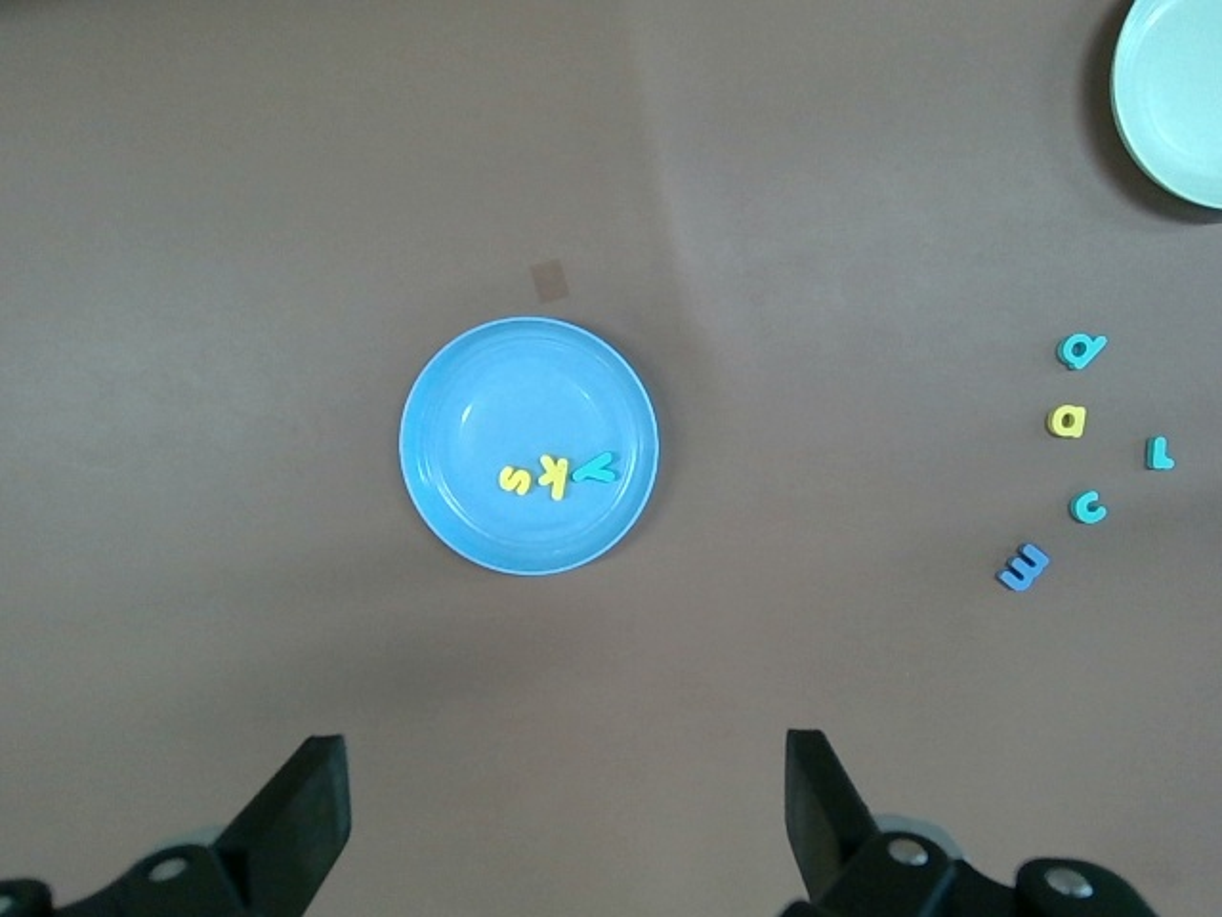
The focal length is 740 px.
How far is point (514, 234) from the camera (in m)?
0.57
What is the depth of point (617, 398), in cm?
57.8
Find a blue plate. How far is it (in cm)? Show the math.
Pixel: (527, 434)
Opposite edges: (401, 446), (657, 446)
Size in the image = 657 - 401 = 256 px
True size ~ 19.7 cm
Depth = focal length * true size / size in the image = 740 * 19.7 / 256 = 56.9 cm
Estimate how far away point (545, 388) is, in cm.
58.1
